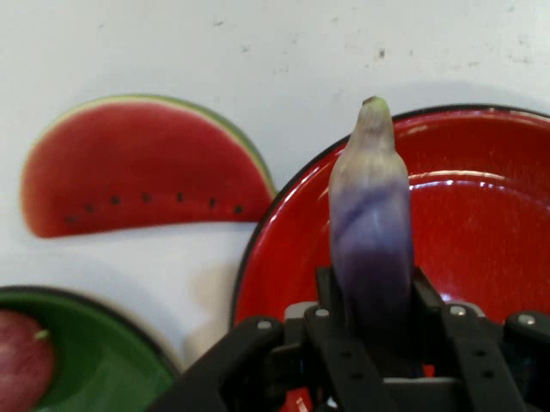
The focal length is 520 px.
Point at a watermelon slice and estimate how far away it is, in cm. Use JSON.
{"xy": [141, 181], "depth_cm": 29.3}
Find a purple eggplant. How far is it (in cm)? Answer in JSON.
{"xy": [371, 232], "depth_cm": 14.8}
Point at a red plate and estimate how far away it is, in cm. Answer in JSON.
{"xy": [481, 214], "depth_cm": 29.3}
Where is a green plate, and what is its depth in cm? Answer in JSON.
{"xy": [86, 378], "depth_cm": 29.6}
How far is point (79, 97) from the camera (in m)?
0.334
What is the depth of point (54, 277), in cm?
31.8
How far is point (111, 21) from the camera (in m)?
0.340
